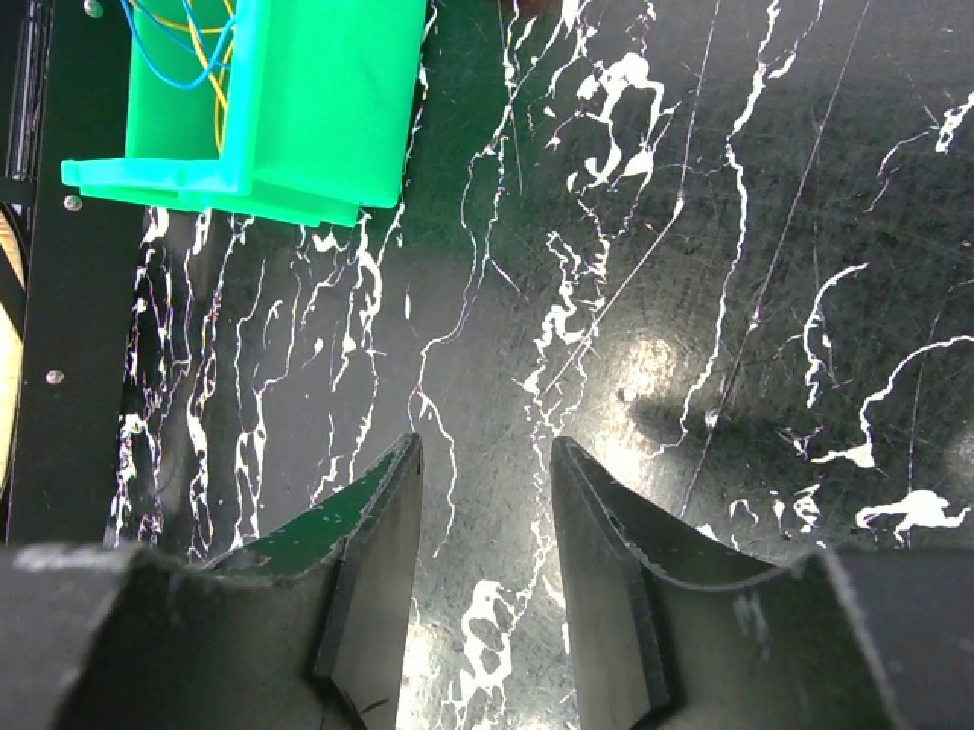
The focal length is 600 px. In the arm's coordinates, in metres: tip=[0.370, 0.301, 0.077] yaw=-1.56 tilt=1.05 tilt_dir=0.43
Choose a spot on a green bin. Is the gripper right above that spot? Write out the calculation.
Green bin: at (323, 69)
Where the gripper would land: (597, 434)
Error right in the picture ≈ -0.071 m
Error up in the picture ≈ 0.124 m
Picture right, in the arm's axes = (cos(yaw), sin(yaw)) = (cos(-1.56), sin(-1.56)) = (0.011, -1.000)
Picture up, in the arm's axes = (-sin(yaw), cos(yaw)) = (1.000, 0.011)
Move = error right · picture right + error up · picture up = -0.071 · (0.011, -1.000) + 0.124 · (1.000, 0.011) = (0.123, 0.072) m
Goal = tip + move = (0.370, 0.301) + (0.123, 0.072) = (0.493, 0.373) m
Length of the move = √(0.123² + 0.072²) = 0.143 m
Lined up (within 0.02 m)? 0.143 ≥ 0.02, so no
